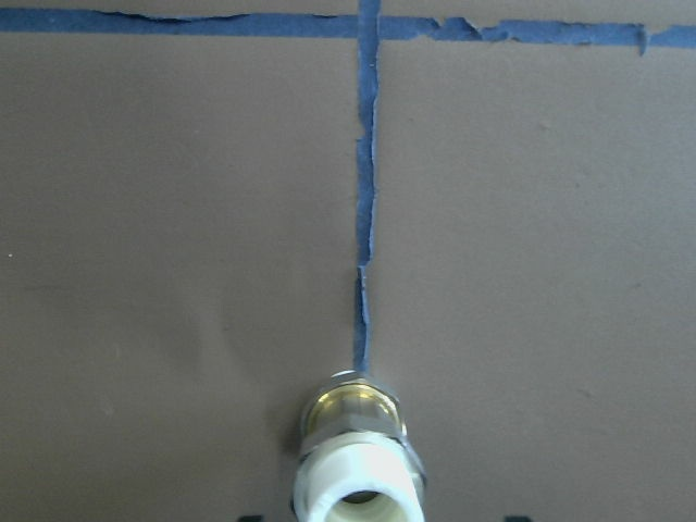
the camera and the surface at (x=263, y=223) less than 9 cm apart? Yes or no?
No

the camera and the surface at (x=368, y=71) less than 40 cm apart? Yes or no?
Yes

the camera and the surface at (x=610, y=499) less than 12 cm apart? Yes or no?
No

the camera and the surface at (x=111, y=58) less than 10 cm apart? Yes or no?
No

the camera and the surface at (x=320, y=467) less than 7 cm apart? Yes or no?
No

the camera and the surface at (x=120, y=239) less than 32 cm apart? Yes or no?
Yes

